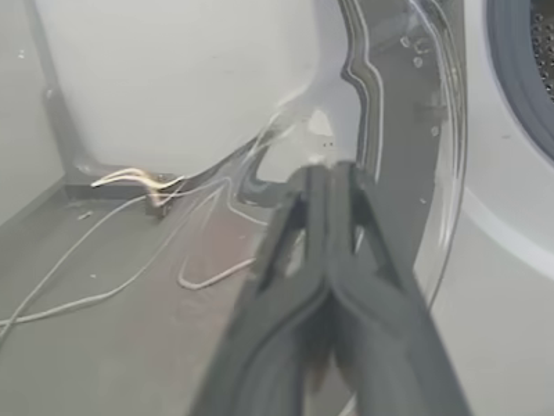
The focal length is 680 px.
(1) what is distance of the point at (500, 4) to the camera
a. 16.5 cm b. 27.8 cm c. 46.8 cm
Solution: c
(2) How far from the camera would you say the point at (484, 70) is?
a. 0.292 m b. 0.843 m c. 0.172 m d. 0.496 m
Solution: d
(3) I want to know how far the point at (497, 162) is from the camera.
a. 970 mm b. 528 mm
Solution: b
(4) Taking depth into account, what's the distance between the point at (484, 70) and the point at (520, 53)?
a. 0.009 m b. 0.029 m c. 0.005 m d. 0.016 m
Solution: b
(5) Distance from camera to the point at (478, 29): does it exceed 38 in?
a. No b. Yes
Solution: a
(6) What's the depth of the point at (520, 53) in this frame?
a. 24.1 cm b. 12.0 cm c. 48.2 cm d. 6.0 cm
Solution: c
